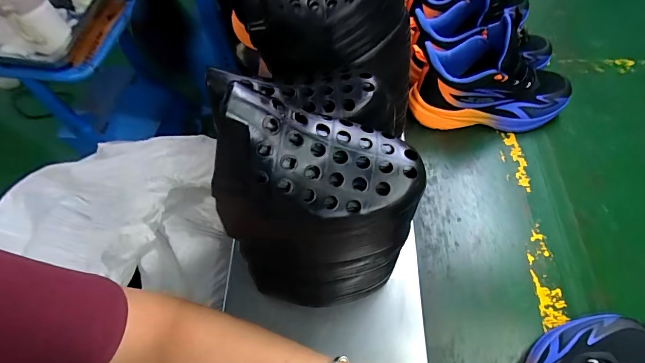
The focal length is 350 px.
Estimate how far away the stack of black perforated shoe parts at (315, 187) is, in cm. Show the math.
Endpoints: (315, 81), (315, 307)
Physical size ≈ 20.5 cm
Apparent size = 307 − 81 = 226 px
Distance from the camera = focal length × physical size / apparent size = 350 × 20.5 / 226 = 31.7 cm
